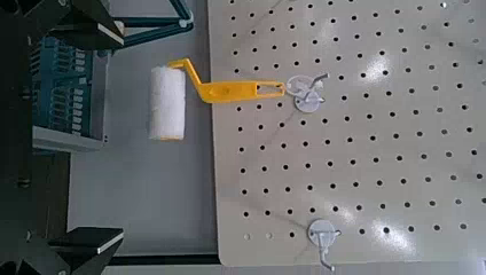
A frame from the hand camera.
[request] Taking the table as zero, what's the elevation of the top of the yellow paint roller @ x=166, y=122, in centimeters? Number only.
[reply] 12.4
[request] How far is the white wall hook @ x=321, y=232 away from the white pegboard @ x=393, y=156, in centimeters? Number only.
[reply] 13.4
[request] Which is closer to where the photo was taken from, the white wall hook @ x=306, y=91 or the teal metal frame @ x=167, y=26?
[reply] teal metal frame
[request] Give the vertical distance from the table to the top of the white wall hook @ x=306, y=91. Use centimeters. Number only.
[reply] 10.8
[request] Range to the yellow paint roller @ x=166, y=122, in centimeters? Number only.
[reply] 27.1
